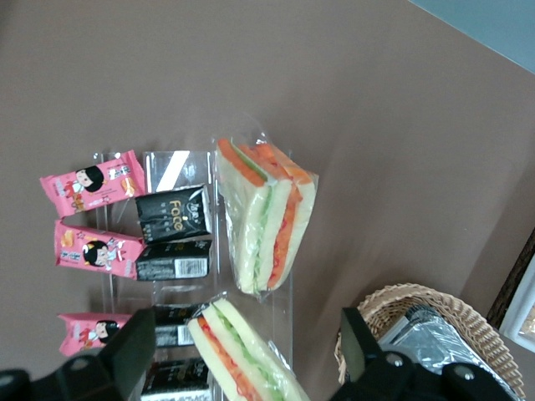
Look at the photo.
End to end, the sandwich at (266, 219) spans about 0.143 m.
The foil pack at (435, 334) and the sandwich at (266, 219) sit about 0.338 m from each other.
